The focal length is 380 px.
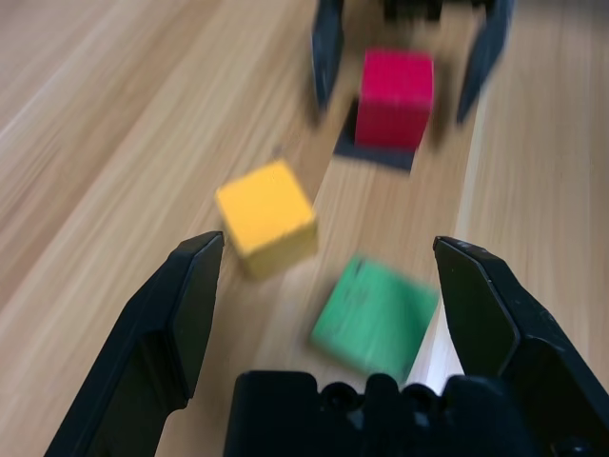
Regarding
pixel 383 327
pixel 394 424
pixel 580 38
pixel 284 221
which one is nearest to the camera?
pixel 394 424

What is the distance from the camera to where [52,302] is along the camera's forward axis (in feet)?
0.678

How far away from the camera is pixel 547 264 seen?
0.196 m

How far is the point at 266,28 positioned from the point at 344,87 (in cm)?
9.5

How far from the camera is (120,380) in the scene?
0.065 m

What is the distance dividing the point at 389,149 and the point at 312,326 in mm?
121

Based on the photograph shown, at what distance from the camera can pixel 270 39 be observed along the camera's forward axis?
0.300m

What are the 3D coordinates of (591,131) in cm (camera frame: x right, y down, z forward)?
(18.0, -6.2, 23.5)

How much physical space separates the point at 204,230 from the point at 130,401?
0.520ft

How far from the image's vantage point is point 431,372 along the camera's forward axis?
0.573 feet

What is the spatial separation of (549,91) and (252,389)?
0.935ft

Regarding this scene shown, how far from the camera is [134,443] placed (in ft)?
0.226

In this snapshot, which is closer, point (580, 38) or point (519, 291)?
point (519, 291)

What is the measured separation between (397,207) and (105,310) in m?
0.172

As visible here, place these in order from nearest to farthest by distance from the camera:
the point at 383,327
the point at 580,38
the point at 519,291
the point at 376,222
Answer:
the point at 519,291 → the point at 383,327 → the point at 376,222 → the point at 580,38

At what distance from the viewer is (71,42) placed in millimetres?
317

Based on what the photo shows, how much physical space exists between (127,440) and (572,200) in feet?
0.792

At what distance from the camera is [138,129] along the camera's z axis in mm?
263

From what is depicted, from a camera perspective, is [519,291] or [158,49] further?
[158,49]

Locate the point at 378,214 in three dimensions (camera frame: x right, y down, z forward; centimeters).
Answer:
(4.3, -0.9, 21.8)

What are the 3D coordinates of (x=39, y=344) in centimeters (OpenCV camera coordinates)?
(-13.9, 5.9, 19.6)

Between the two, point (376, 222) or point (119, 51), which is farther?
point (119, 51)

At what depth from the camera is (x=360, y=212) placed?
0.220m
